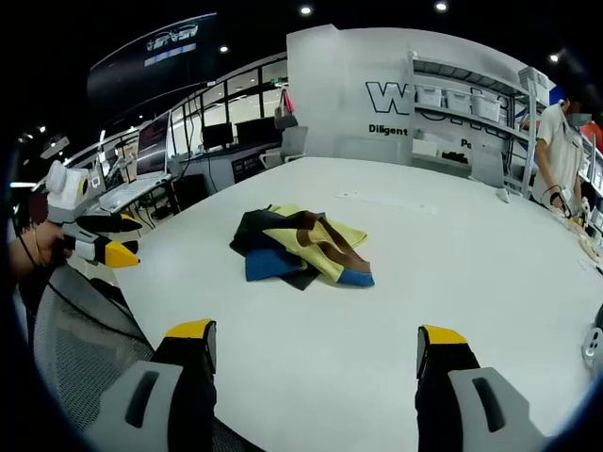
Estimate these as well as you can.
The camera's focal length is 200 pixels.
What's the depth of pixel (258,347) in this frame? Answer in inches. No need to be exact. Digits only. 8
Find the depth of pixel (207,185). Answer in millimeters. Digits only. 2243
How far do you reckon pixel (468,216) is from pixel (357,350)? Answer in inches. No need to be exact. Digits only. 20
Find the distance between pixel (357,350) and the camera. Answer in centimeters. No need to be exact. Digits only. 19
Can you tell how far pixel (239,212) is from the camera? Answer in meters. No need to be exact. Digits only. 0.52
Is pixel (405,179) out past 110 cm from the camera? No.
